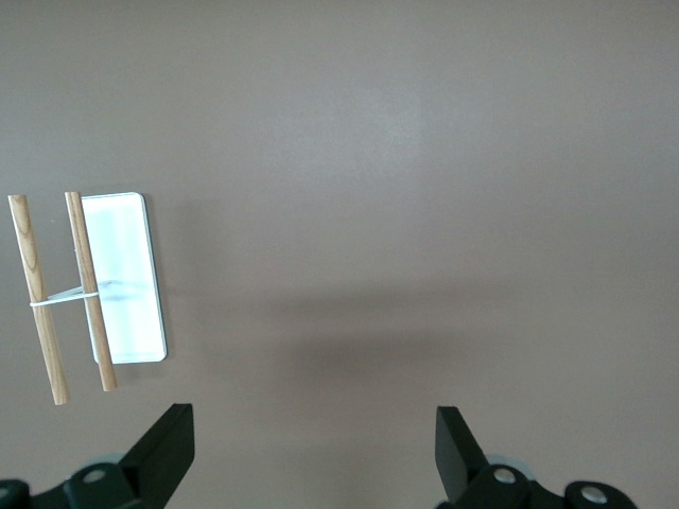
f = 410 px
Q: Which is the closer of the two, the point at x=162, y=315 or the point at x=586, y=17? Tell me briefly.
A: The point at x=586, y=17 is closer to the camera.
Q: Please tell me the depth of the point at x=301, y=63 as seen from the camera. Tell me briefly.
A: Somewhere near 20.5 inches.
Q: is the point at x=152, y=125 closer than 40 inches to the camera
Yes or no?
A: Yes
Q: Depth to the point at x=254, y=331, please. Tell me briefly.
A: I'd estimate 22.8 inches.
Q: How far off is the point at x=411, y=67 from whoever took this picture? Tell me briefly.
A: It's about 20.2 inches away.
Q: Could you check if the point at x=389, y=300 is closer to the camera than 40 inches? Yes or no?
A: Yes
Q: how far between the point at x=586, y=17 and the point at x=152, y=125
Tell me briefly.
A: Around 22.1 inches.
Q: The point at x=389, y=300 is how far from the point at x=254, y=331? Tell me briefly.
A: Roughly 7.7 inches.
